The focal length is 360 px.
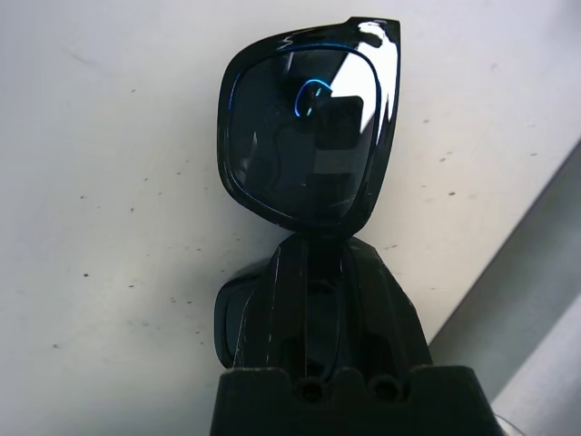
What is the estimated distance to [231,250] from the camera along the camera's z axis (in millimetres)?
134

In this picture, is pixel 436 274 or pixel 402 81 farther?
pixel 436 274

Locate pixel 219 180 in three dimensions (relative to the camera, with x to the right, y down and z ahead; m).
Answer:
(-0.023, -0.012, 0.125)

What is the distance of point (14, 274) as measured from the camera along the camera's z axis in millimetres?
123

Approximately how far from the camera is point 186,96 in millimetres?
114

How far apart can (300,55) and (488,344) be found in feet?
0.43

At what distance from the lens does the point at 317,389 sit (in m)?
0.06

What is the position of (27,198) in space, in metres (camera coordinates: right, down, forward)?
(-0.085, -0.006, 0.115)

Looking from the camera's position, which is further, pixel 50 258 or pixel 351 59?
pixel 50 258

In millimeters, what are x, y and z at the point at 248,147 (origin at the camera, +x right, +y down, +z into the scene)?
(-12, -21, 110)

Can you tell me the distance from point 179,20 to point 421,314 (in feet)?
0.49

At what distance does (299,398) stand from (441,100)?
11.5 cm

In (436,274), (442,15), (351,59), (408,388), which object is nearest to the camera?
(408,388)

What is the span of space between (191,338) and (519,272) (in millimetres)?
135

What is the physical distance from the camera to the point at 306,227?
4.58 inches

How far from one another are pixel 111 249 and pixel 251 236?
0.163ft

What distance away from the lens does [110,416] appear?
14.9 cm

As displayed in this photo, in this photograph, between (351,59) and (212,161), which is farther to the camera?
(212,161)

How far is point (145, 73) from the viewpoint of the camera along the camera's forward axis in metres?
0.11

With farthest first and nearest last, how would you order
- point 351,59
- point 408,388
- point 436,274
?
point 436,274, point 351,59, point 408,388

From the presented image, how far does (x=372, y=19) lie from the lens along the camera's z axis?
0.311 ft

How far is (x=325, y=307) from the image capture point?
0.13 meters

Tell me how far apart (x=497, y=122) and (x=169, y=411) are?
0.592 ft
